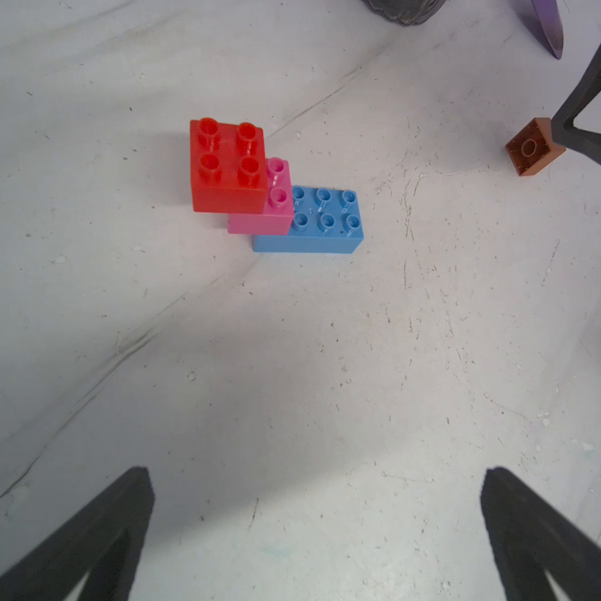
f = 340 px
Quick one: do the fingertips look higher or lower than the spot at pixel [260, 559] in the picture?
Higher

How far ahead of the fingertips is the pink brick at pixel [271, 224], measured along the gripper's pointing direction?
10.7 cm

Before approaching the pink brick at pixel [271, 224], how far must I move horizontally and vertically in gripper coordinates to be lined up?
2.6 cm to the left, 4.1 cm up

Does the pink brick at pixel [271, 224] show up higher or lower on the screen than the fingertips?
Higher

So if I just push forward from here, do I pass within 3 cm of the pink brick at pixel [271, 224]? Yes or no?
No

